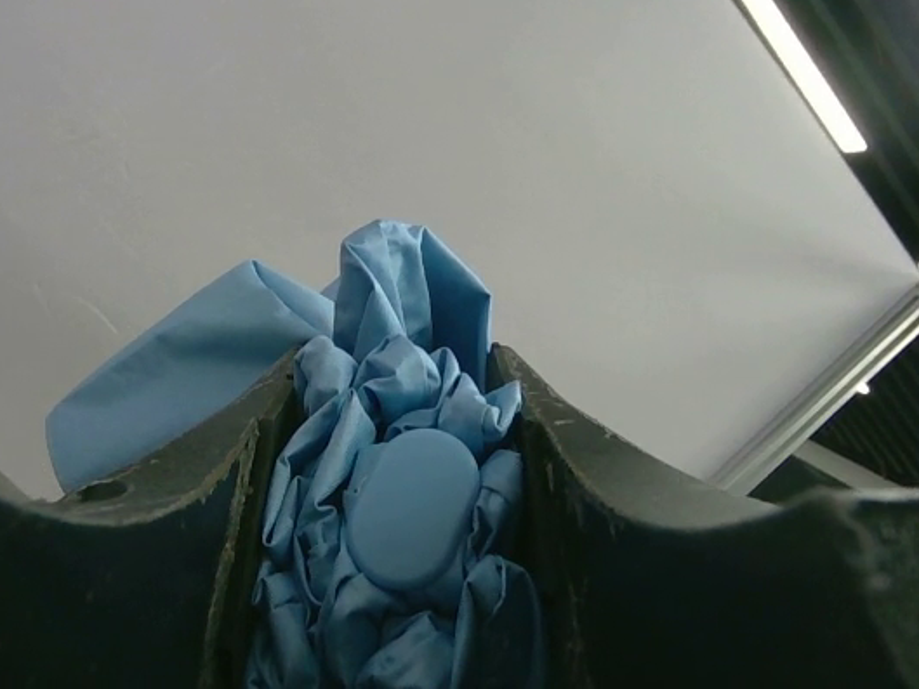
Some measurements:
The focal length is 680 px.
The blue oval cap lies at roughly 91mm from the camera.
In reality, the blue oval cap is 15mm wide.
